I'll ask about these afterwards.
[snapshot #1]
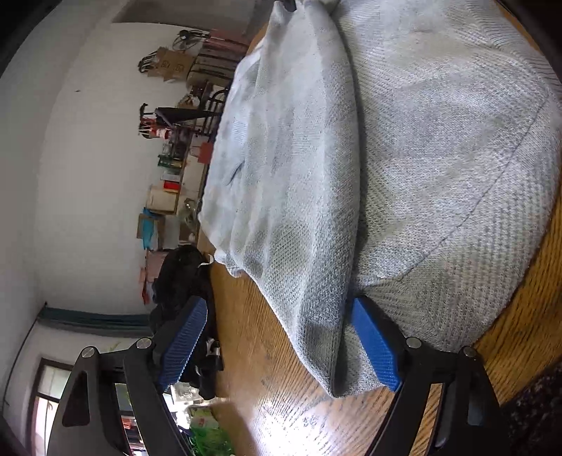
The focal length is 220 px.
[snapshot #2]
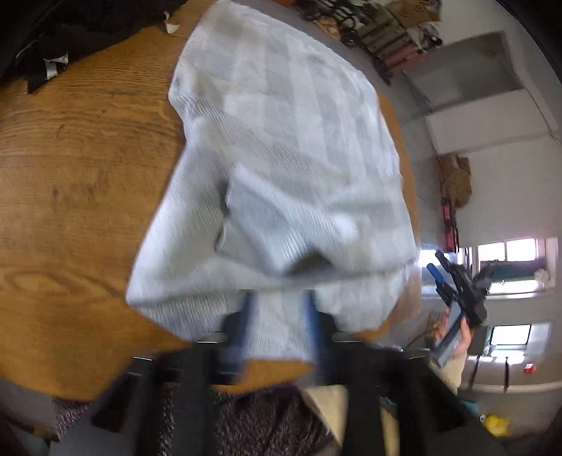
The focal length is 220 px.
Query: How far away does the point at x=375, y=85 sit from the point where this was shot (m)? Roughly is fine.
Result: Close to 1.6 m.
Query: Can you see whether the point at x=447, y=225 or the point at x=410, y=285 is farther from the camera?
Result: The point at x=447, y=225 is farther.
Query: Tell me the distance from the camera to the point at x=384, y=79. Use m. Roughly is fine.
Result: That's 1.8 m.
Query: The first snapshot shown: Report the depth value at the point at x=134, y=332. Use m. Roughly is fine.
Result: Estimated at 2.6 m.
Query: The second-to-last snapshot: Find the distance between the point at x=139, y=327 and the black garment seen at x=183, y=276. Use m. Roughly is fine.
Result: They're about 3.3 m apart.
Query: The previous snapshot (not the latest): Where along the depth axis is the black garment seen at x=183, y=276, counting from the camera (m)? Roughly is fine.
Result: Close to 0.4 m.
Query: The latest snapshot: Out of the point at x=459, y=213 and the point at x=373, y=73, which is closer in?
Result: The point at x=373, y=73 is closest.
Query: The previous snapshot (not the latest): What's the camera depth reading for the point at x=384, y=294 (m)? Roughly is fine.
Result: The point at x=384, y=294 sits about 0.1 m away.
